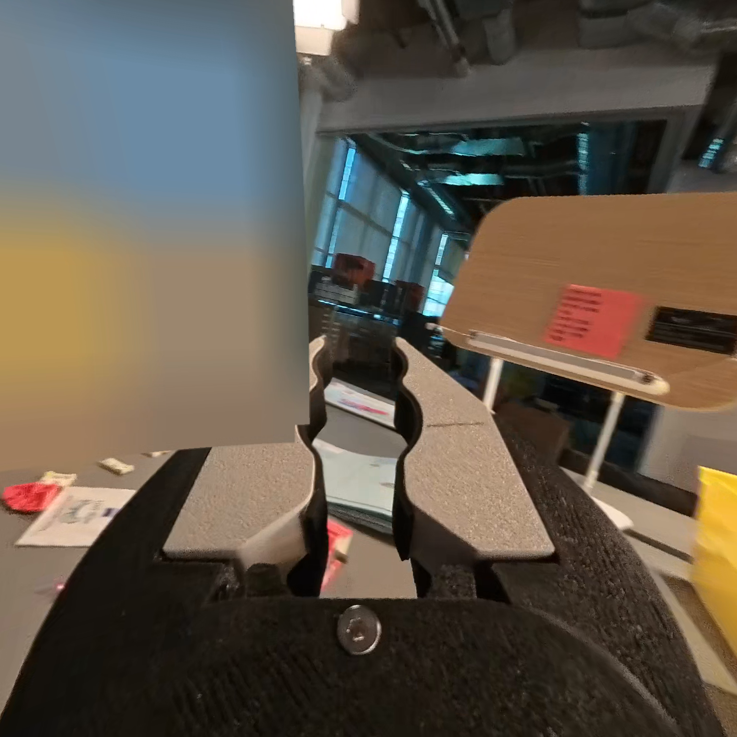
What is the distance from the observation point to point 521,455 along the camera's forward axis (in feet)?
0.271

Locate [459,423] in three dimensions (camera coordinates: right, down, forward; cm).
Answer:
(2.3, 1.4, 9.2)

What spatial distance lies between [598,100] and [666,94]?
353 mm

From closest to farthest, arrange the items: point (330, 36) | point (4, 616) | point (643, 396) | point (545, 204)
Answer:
point (4, 616)
point (643, 396)
point (545, 204)
point (330, 36)

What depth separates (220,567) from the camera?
0.061 m

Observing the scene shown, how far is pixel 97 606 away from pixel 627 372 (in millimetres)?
440

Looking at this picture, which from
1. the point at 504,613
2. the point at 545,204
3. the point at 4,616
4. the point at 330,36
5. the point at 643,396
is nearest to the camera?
the point at 504,613

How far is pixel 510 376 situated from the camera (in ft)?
14.179

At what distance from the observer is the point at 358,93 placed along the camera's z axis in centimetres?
334.9

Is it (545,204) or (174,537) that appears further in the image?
(545,204)

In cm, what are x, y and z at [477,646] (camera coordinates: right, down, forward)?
(1.4, 3.7, 4.8)

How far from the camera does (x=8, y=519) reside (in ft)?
0.676

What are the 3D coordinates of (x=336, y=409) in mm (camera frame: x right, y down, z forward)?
(-51, 67, 589)

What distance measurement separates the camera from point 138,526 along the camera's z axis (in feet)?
0.219

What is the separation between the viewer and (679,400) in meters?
0.362

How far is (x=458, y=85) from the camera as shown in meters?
2.899

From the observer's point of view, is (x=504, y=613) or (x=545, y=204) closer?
(x=504, y=613)

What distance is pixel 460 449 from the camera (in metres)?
0.084

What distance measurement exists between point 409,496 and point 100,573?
54 mm

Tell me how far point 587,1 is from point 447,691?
3245 mm

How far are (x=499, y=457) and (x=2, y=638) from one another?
210mm

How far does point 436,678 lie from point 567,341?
0.459 meters
